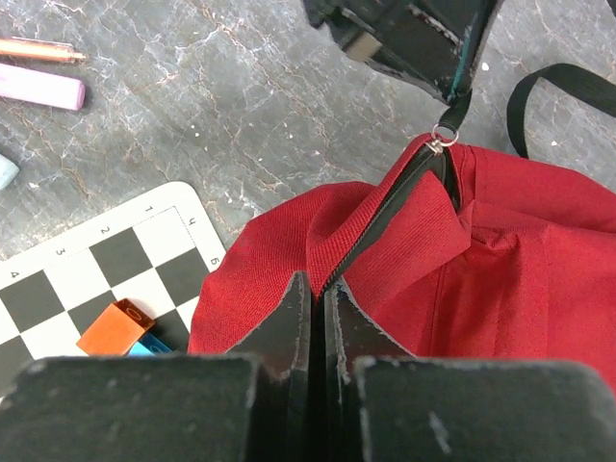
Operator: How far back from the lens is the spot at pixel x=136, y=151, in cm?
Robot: Approximately 34.2cm.
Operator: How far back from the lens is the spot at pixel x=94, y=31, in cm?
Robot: Approximately 34.0cm.
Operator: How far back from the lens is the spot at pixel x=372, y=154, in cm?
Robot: Approximately 36.4cm.
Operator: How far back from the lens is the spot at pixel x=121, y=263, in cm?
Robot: Approximately 33.8cm.
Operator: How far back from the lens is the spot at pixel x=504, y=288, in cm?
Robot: Approximately 25.4cm.
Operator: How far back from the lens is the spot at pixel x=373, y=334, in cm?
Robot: Approximately 8.8cm.
